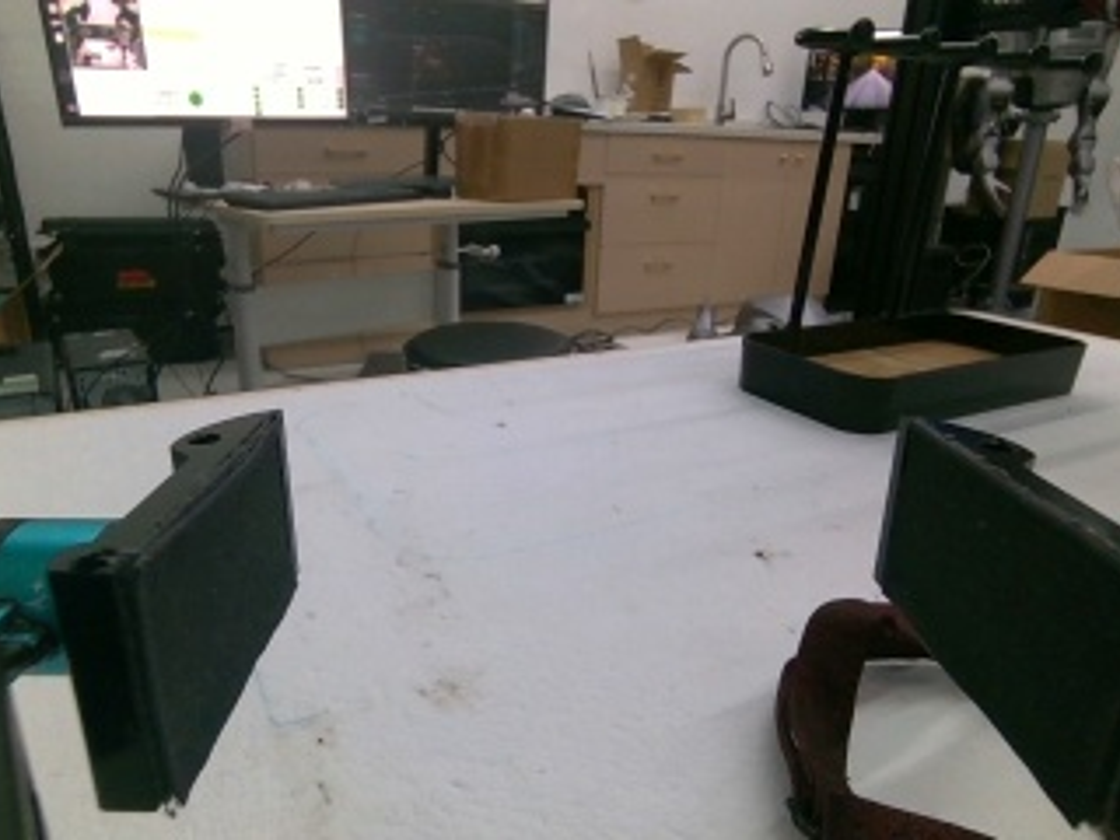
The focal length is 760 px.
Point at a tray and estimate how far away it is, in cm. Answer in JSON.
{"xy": [999, 365], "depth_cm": 40.9}
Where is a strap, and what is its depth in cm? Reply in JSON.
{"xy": [859, 631], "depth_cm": 17.4}
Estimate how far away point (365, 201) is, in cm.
156.1
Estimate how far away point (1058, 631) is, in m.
0.068
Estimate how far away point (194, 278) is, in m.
2.370
